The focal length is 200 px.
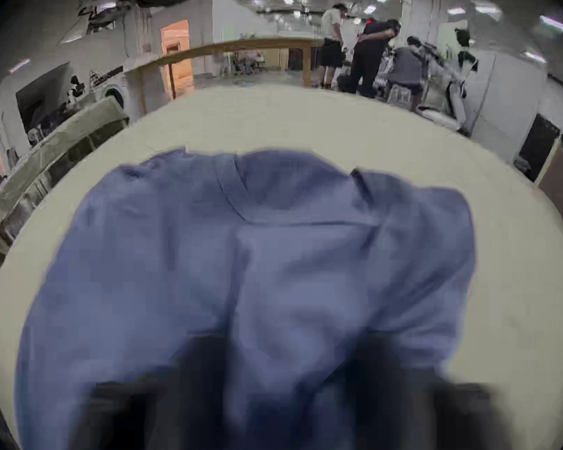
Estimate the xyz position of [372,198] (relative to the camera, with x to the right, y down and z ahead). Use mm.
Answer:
(81, -25, 161)

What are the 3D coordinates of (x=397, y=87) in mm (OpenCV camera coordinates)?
(1518, -1883, 1921)

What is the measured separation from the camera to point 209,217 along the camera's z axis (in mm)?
144

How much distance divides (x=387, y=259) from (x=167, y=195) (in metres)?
0.195

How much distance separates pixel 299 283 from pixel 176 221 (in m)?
0.108

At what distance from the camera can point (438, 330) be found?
10.1 centimetres

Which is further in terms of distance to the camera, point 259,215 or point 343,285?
point 259,215

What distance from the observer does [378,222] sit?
159 millimetres

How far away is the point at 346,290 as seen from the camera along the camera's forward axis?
0.132 m

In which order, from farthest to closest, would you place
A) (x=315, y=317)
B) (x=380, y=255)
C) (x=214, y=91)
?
(x=214, y=91), (x=380, y=255), (x=315, y=317)

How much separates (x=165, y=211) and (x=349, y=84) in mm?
2968

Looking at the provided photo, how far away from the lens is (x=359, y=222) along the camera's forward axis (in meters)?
0.158

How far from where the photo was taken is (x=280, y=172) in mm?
152

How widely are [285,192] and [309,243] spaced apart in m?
0.044

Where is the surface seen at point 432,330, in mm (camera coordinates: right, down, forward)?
(113, 77, 103)

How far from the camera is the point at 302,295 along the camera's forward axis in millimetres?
132

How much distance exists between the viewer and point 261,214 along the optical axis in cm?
15.8

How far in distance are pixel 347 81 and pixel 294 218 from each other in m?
2.965

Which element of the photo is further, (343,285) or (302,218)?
(302,218)

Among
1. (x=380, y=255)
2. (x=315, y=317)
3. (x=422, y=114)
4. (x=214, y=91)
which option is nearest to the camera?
(x=315, y=317)

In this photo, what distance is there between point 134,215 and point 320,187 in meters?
0.165

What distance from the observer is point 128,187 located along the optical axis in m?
0.170
